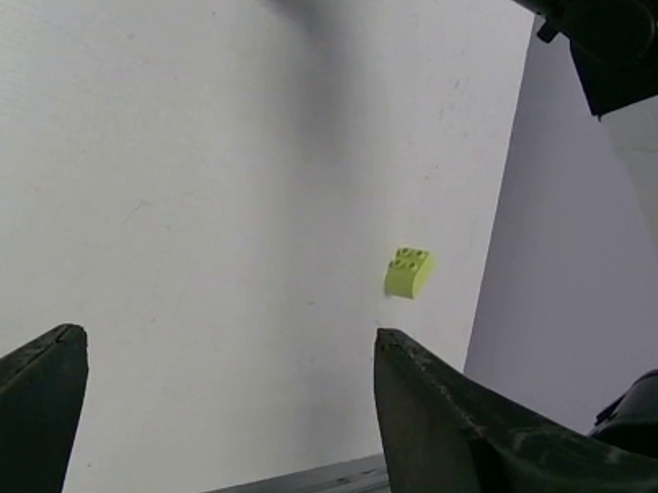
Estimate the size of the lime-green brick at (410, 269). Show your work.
True span ≈ 5.0 cm
Edge pixels: (403, 298), (415, 251)
Span in pixels = sqrt((415 - 403)^2 + (298 - 251)^2) = 49 px
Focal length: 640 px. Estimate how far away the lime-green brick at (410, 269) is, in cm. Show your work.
Depth = focal length * true span / span in pixels = 640 * 5.0 / 49 = 65.3 cm
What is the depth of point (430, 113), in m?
0.650
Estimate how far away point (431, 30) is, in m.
0.626
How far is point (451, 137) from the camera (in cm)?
69.1
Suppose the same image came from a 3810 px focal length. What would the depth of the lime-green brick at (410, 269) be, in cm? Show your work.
Depth = focal length * true span / span in pixels = 3810 * 5.0 / 49 = 388.8 cm
